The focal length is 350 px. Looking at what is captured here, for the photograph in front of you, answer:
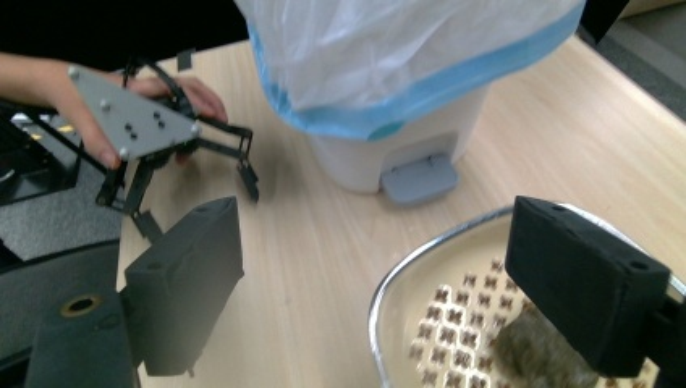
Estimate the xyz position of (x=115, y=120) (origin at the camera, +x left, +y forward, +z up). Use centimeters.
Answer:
(16.5, 25.5, 5.3)

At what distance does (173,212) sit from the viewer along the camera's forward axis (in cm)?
36.3

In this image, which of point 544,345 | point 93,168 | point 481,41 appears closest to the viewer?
point 544,345

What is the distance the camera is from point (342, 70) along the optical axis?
190 millimetres

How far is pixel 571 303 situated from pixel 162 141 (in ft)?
0.91

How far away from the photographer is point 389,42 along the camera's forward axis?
6.95 inches

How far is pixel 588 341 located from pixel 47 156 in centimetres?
169.4

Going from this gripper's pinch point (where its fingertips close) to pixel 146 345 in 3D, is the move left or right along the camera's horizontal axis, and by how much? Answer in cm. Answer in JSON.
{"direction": "left", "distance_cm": 4.5}

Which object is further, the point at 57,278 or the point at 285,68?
the point at 57,278

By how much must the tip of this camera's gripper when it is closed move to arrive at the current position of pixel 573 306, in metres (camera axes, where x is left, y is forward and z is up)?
(-0.038, -0.042, -0.016)

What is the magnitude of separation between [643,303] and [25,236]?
5.096ft

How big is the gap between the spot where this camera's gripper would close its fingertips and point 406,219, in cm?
23.2

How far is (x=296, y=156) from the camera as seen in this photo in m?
0.39

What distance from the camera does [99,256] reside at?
41.5 centimetres

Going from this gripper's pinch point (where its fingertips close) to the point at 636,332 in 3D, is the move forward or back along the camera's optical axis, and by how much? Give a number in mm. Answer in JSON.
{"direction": "back", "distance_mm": 50}

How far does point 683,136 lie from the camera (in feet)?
1.21

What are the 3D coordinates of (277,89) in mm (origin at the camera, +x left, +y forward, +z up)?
(47, 255, 75)

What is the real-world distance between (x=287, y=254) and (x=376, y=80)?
0.637 feet

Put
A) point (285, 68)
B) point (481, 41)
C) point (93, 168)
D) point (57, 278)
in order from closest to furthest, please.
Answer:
point (481, 41) → point (285, 68) → point (57, 278) → point (93, 168)

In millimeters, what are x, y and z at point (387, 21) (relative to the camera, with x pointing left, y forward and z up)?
(-22, 168, 82)

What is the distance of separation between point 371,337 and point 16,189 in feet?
5.28

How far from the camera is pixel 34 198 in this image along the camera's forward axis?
4.069 feet

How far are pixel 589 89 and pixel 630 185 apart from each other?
0.14 m

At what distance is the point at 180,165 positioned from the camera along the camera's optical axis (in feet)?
1.19

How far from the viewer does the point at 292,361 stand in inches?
10.77

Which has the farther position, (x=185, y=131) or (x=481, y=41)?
(x=185, y=131)
